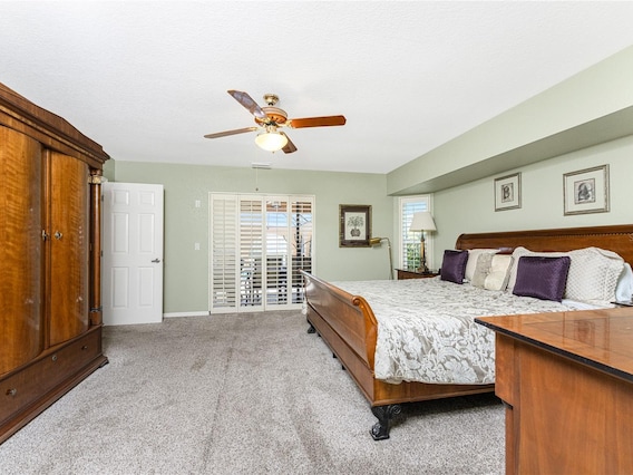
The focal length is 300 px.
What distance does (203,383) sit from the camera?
8.31 feet

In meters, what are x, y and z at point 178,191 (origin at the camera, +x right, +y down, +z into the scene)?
(-2.26, -0.76, 4.83)

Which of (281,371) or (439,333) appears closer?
(439,333)

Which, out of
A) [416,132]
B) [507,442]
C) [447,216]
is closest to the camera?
[507,442]

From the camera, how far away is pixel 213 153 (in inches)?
168

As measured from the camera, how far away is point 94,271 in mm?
2879

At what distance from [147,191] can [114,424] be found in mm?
3354

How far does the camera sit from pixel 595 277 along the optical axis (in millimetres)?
2372

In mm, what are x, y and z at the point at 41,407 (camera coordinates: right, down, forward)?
(-1946, 1204, 2066)

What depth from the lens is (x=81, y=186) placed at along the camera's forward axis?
2.61 meters

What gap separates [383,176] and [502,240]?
2.60 metres

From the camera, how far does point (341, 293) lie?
2.33 m

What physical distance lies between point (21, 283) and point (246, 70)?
2146 mm

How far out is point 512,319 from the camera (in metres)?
1.12

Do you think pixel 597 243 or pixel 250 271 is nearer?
pixel 597 243

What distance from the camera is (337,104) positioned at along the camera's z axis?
2.76 metres

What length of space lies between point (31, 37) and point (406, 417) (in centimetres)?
347

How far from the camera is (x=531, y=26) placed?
1773 mm

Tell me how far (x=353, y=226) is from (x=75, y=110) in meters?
4.21

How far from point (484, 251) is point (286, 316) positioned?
2.93 meters

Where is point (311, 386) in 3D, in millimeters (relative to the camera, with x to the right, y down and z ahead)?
(-42, 1238, 2460)

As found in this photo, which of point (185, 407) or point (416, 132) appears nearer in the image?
point (185, 407)

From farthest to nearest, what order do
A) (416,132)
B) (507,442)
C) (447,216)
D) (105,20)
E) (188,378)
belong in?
(447,216)
(416,132)
(188,378)
(105,20)
(507,442)
